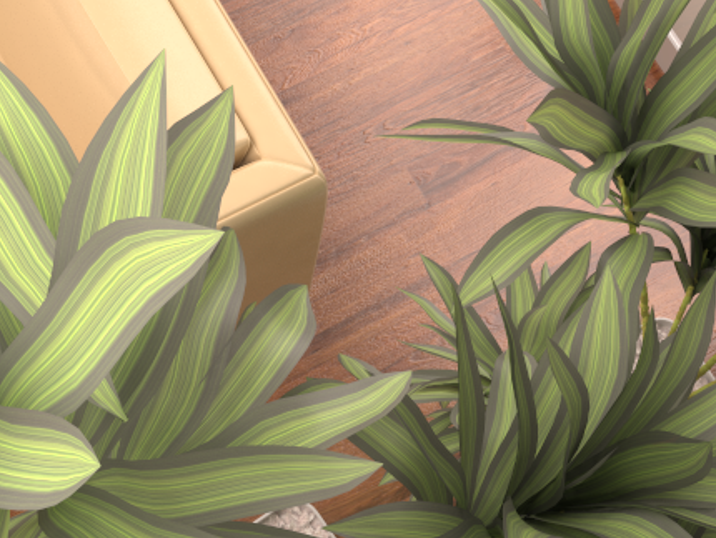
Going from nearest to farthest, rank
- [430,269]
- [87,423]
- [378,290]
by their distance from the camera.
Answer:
[87,423] < [430,269] < [378,290]

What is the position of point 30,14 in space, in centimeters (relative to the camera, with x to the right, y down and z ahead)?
(-51, -40, 233)

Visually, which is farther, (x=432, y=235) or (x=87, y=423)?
(x=432, y=235)

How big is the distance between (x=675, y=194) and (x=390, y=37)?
1568 mm

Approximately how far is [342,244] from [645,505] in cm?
160

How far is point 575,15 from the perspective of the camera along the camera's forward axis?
1620mm

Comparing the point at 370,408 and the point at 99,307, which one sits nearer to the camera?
the point at 99,307

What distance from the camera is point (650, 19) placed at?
1.58 meters

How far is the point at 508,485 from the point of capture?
5.45 feet

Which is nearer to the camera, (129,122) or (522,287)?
(129,122)

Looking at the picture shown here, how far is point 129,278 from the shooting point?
0.83 m

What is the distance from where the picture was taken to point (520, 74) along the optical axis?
319 centimetres

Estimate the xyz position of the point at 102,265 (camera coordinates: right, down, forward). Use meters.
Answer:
(-0.15, 0.00, 0.85)

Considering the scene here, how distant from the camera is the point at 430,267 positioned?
7.42ft

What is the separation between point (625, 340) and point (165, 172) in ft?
2.44

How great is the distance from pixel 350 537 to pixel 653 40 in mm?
654

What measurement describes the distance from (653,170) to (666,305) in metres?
1.26

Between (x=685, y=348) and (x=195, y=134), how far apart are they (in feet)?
1.93

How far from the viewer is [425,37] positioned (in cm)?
319

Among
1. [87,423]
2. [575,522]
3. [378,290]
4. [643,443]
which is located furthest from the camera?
[378,290]

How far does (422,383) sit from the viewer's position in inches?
86.5

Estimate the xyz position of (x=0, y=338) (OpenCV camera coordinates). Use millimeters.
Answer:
(-270, 53, 1122)

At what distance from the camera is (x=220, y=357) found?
1321 millimetres
